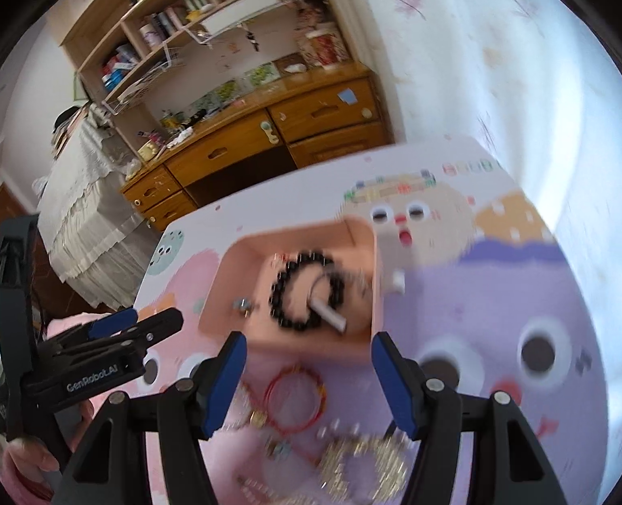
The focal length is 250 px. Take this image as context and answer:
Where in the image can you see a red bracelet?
(296,396)

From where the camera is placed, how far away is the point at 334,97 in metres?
0.67

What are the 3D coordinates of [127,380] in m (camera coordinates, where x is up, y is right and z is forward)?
(-0.068, -0.102, 0.094)

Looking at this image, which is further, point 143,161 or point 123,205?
point 123,205

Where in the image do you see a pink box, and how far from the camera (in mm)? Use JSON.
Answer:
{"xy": [235, 271], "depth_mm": 289}

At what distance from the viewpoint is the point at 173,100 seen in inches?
41.98

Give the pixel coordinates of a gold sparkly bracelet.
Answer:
(364, 465)

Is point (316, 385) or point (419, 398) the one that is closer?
point (419, 398)

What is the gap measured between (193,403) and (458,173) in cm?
37.3

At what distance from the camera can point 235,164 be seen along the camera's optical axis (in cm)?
87.4

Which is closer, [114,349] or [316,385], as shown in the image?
[114,349]

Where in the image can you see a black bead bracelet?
(279, 289)

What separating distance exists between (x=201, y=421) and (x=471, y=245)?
10.55 inches

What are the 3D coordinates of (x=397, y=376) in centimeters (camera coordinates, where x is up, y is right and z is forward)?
(-4.5, 3.2, 7.9)

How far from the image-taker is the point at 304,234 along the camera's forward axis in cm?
26.8

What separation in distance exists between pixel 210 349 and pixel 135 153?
131.1cm

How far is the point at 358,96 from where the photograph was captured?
0.66 m

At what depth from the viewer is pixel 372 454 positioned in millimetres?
141

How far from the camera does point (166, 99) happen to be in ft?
3.45

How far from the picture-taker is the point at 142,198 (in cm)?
97.1

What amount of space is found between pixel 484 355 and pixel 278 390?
188 millimetres
